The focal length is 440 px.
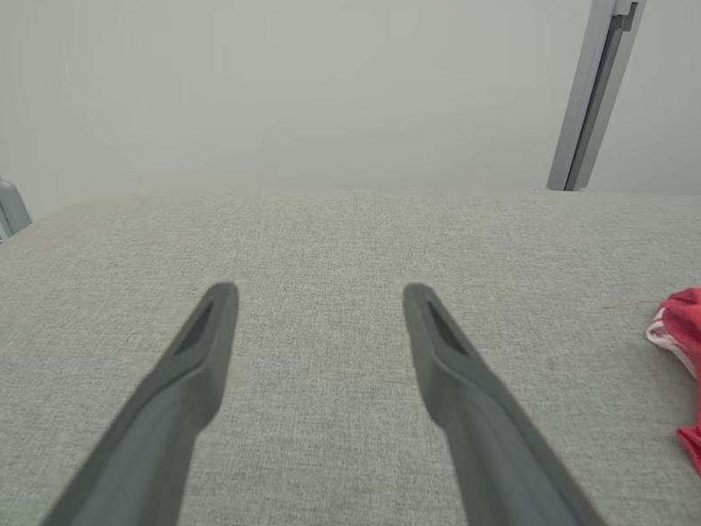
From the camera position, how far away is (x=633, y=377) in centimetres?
21.0

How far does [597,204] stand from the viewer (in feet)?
1.276

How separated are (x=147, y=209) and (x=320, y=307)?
252mm

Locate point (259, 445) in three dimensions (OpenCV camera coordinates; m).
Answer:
(-0.039, 0.079, 0.185)

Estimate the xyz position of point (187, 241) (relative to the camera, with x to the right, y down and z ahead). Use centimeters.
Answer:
(-13.0, -1.7, 34.0)

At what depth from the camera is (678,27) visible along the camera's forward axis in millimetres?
578

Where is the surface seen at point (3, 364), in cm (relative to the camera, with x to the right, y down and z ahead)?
(-19.5, 5.7, 23.0)

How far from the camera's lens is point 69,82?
0.691m

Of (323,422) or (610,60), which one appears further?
(610,60)

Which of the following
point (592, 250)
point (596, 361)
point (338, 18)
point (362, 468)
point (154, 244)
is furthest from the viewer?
point (338, 18)

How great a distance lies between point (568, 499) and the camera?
0.058 m

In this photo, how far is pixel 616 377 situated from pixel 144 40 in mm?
737

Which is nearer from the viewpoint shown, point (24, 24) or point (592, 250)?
point (592, 250)

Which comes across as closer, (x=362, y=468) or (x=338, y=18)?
(x=362, y=468)

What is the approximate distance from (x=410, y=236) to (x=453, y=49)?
41.2cm

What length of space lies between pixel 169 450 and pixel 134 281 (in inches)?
10.20

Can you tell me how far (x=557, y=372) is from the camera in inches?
8.42

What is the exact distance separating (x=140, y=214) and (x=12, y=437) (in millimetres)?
251

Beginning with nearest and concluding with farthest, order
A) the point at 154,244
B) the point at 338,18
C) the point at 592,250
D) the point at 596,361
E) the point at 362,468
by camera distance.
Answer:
the point at 362,468 < the point at 596,361 < the point at 592,250 < the point at 154,244 < the point at 338,18

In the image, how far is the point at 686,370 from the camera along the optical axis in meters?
0.212

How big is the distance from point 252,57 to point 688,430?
0.668 m

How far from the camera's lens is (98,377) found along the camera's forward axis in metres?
0.220

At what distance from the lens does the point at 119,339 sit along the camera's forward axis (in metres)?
0.244
